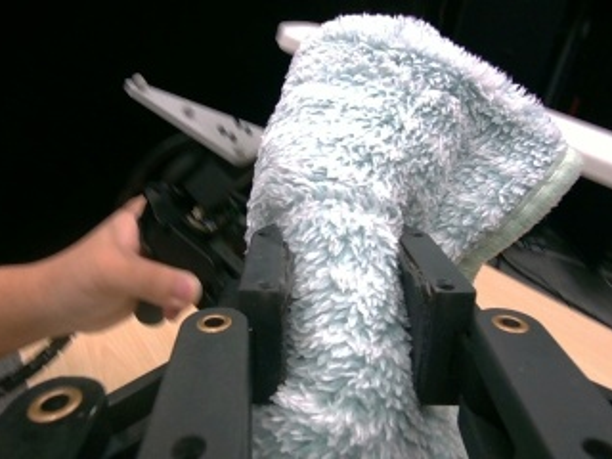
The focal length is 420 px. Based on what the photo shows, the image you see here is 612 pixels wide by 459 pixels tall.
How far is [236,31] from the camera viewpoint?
120.5 centimetres

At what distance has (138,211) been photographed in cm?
24.2

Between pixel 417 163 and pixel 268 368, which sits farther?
pixel 417 163

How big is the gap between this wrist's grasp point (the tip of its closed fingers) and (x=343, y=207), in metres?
0.02

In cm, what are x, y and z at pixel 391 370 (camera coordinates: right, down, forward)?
(1.6, 2.7, 7.9)

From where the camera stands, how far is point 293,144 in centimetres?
10.5

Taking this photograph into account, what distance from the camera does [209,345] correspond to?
0.209 feet

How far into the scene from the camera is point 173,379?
0.183 ft

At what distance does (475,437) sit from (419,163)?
64 millimetres

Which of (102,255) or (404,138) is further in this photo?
(102,255)

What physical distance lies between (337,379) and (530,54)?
6.020ft

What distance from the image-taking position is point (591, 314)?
1681mm

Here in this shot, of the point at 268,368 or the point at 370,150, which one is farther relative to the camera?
the point at 370,150

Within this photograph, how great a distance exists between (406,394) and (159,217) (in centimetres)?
18.7

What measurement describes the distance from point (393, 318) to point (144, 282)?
185 mm

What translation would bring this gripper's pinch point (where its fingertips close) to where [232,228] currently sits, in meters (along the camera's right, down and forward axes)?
(-0.054, -0.007, 0.153)

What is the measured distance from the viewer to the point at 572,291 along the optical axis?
1.82 m

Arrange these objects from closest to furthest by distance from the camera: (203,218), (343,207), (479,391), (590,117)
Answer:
(479,391) < (343,207) < (203,218) < (590,117)

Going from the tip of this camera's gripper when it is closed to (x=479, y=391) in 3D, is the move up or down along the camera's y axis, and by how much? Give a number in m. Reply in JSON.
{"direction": "down", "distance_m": 0.020}

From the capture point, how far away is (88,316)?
257 millimetres

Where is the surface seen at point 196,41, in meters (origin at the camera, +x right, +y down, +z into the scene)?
(-0.304, -0.520, 1.138)

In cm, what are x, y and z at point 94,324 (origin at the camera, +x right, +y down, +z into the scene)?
(-13.5, 6.1, 26.3)

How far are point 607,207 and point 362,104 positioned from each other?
84.09 inches

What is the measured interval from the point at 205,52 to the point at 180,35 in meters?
0.09

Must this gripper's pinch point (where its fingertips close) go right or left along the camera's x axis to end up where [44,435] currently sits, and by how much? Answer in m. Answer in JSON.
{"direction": "left", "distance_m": 0.039}

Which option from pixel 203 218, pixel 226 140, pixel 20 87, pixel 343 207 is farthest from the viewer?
pixel 20 87

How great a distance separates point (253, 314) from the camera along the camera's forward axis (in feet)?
0.23
